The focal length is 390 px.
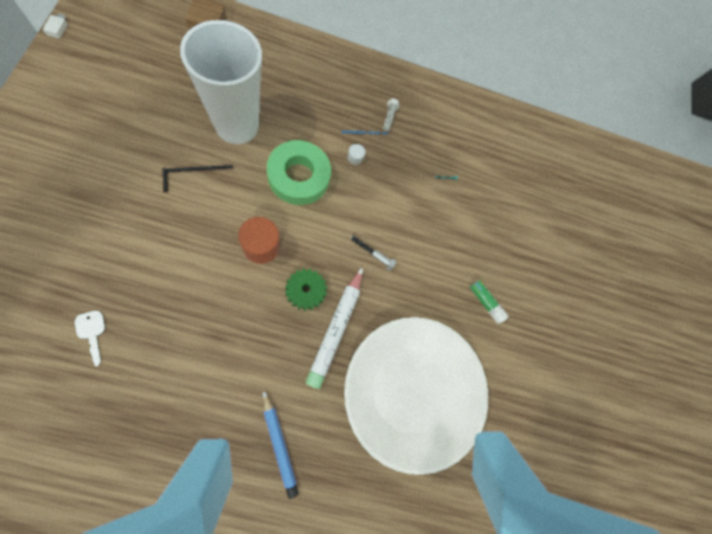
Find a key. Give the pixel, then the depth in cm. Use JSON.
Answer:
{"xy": [91, 331], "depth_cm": 35.6}

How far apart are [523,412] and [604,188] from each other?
310 millimetres

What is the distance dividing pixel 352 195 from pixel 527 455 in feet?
1.090

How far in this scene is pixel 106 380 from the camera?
35.1 centimetres

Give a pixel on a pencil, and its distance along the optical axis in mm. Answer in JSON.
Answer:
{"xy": [280, 449], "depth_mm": 352}

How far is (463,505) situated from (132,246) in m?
0.412

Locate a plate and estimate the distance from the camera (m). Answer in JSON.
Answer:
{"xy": [416, 395], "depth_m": 0.390}

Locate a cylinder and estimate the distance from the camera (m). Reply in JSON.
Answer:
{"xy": [259, 239], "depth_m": 0.370}

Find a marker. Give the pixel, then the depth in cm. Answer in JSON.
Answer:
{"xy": [334, 333], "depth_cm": 38.2}

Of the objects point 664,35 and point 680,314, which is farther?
point 664,35

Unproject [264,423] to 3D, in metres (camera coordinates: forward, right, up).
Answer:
(0.364, -0.086, -0.147)

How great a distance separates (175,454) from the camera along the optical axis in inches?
13.60

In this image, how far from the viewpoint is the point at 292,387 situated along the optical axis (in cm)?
37.6

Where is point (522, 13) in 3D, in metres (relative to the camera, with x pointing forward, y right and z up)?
(1.703, 0.732, 1.118)

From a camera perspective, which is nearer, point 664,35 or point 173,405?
point 173,405

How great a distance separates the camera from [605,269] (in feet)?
1.550

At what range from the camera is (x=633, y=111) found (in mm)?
1662

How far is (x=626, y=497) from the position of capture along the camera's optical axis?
1.325 ft

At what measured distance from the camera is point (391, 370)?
1.288 ft

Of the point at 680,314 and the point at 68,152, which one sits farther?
the point at 680,314

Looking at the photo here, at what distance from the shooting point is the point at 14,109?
15.78 inches

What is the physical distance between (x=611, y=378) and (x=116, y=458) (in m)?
0.508

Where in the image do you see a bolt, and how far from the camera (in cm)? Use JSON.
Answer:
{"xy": [374, 253], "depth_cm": 41.6}
